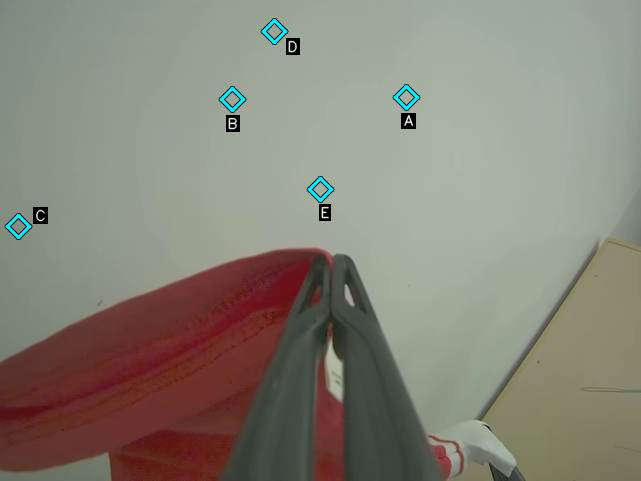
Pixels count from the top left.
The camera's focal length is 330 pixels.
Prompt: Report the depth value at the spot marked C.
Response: Depth: 10.9 inches.

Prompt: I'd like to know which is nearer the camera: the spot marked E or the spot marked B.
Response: That would be the spot marked B.

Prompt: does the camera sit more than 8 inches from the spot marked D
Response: yes

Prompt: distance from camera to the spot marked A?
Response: Roughly 17.6 inches from the viewpoint.

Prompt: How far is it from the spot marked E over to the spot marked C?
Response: ~12.0 inches

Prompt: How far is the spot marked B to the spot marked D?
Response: Just about 3.3 inches.

